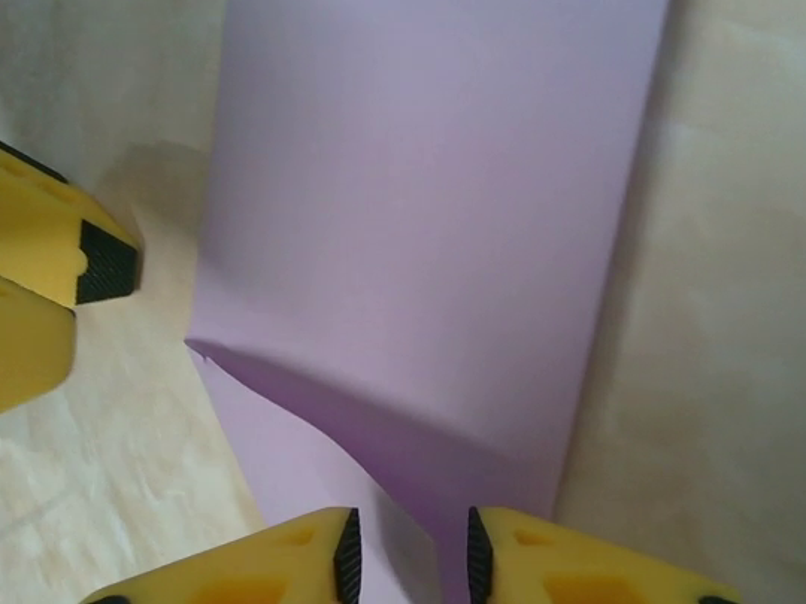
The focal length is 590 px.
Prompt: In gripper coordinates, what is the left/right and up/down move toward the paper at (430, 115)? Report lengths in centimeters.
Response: right by 0.3 centimeters and up by 5.9 centimeters

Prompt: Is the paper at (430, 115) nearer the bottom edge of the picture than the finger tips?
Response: no

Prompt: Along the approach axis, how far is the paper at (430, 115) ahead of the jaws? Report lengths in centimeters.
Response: around 4.3 centimeters

